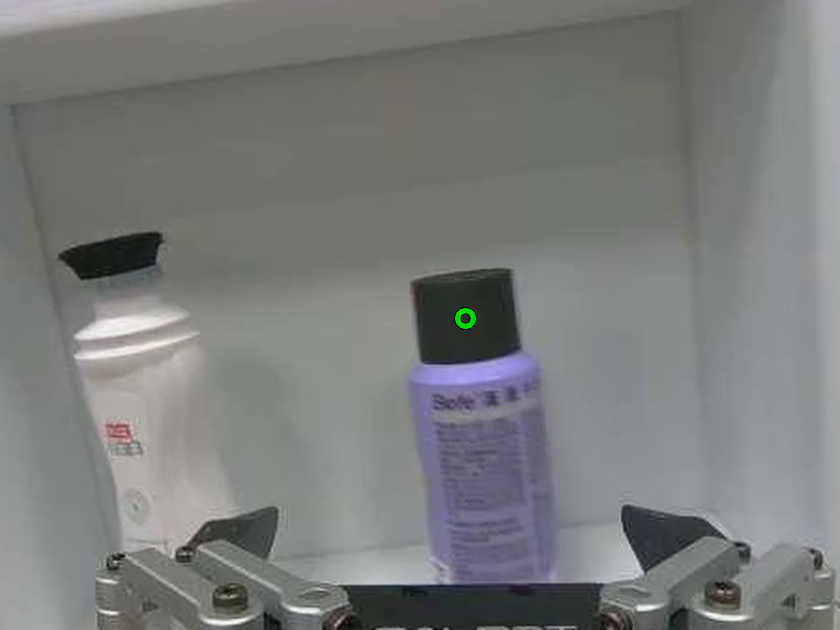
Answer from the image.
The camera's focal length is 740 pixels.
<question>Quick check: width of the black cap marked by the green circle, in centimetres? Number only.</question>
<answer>3.1</answer>
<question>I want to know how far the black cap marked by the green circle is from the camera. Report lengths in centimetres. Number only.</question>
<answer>23.3</answer>
